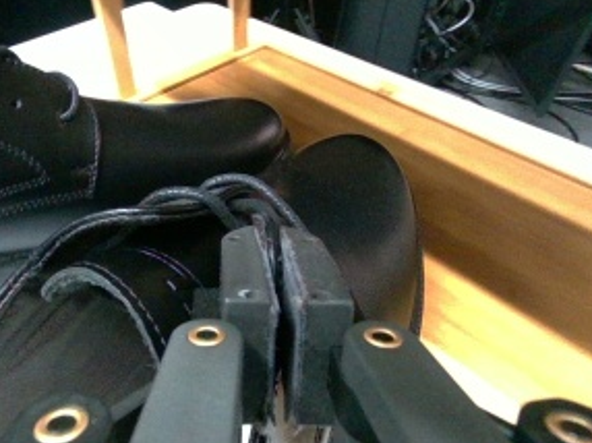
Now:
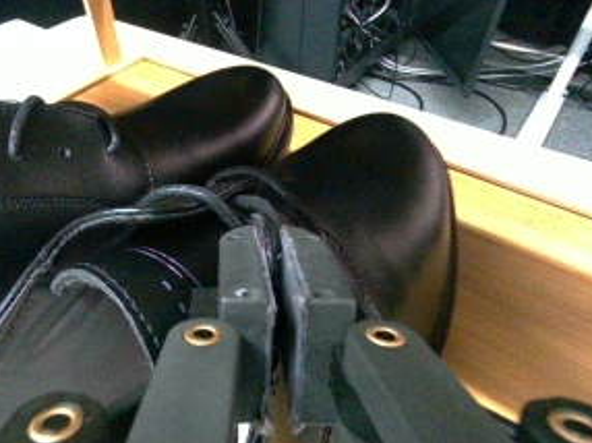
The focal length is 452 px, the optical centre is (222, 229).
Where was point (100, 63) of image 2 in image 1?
[231, 46]
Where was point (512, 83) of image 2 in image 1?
[590, 108]
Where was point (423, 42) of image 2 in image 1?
[501, 57]
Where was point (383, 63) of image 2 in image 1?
[457, 75]
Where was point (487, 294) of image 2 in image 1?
[557, 261]
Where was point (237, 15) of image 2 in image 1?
[317, 13]
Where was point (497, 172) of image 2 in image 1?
[576, 172]
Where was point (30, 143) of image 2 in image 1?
moved
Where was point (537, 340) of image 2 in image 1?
out of view
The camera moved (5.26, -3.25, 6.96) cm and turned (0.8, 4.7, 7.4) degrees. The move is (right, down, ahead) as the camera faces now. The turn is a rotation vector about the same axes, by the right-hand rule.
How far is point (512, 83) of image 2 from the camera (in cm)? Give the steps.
In image 1: (590, 108)
Lens distortion: small
With the camera's turn undone = (590, 108) rotated by (-0.8, -4.7, -7.4) degrees = (514, 80)
Shift in y = 80 − 83 = -3 px, too small to triangulate
Depth by eye ≈ 174.8 cm
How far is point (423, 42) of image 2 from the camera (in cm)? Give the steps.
In image 1: (501, 57)
Lens distortion: small
With the camera's turn undone = (501, 57) rotated by (-0.8, -4.7, -7.4) degrees = (428, 41)
Shift in x = 428 − 423 = 5 px, too small to triangulate
Depth by eye ≈ 169.7 cm
